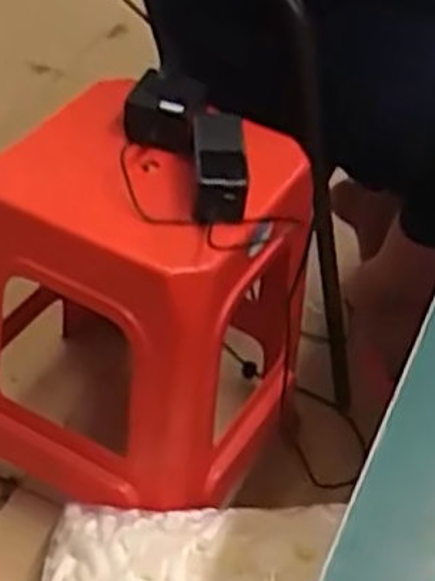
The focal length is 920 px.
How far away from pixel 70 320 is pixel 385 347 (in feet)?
1.838

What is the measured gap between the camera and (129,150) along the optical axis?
1077 mm

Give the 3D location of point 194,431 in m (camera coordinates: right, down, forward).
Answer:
(-0.027, 0.166, 1.072)

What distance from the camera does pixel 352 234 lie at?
1.639m

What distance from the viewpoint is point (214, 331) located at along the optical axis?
1008 millimetres

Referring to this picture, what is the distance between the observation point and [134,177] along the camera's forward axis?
105.9 centimetres

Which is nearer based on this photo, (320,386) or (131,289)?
(131,289)

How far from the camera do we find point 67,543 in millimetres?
1047

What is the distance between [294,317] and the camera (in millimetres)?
1262

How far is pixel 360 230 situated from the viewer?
1595 mm

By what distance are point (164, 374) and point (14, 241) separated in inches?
8.85

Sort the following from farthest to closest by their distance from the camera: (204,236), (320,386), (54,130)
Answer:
(320,386) → (54,130) → (204,236)

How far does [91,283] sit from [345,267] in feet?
2.719

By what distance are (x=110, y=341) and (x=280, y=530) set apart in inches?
26.04

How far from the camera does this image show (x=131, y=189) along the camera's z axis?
1.041 m

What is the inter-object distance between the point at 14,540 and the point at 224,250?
542mm

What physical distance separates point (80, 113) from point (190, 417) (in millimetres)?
393

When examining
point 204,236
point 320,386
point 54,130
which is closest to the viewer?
point 204,236

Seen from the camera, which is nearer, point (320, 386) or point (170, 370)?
point (170, 370)

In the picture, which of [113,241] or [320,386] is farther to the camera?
[320,386]

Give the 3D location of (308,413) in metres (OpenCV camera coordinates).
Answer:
(0.155, 0.211, 1.581)

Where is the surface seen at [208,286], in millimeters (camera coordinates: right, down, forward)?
(-10, -3, 967)

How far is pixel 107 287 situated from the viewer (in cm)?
99.0
